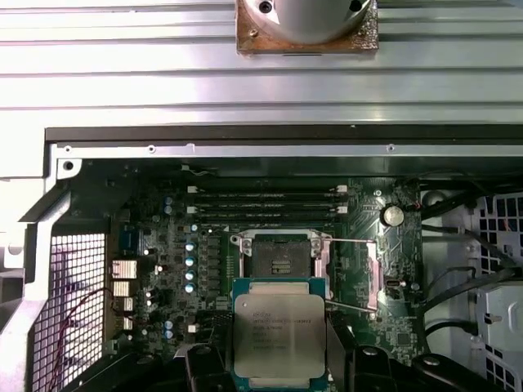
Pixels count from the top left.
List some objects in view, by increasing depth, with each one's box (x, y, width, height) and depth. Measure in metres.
1. metal CPU socket: [234, 283, 92, 104], 0.150 m
2. black cable: [46, 287, 68, 105], 0.234 m
3. black cable: [415, 268, 101, 85], 0.256 m
4. black cable: [422, 225, 95, 43], 0.292 m
5. silver coin cell battery: [380, 205, 25, 22], 0.323 m
6. metal CPU socket: [252, 241, 59, 37], 0.326 m
7. black cable: [425, 320, 53, 16], 0.327 m
8. black cable: [396, 169, 93, 25], 0.328 m
9. green computer motherboard: [120, 176, 302, 187], 0.332 m
10. black cable: [421, 182, 102, 38], 0.336 m
11. black cable: [419, 179, 104, 16], 0.344 m

